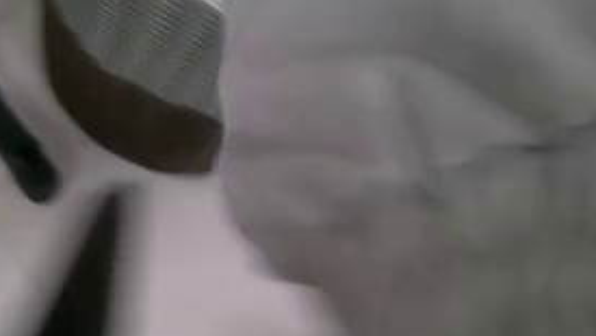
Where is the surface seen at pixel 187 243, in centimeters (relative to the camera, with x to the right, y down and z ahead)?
(-12.8, 8.9, 80.5)

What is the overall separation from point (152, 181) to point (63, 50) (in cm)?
19.1

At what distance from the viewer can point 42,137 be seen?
2.530 ft

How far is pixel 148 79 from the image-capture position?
65.1cm

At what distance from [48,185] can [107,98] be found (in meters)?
0.12

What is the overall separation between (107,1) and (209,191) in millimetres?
322

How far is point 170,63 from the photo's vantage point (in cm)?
62.2

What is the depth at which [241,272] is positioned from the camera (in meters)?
0.82

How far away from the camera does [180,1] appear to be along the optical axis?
0.55 m

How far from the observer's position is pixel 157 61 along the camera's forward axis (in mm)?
625

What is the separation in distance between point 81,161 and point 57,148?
31 millimetres

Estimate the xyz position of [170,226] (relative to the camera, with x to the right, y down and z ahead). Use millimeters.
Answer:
(-148, 69, 804)

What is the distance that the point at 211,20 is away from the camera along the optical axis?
0.56 m

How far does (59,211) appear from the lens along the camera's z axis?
748 millimetres

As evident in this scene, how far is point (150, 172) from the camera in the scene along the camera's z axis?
2.682 ft

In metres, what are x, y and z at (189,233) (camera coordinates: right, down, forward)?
(-0.126, 0.077, 0.812)
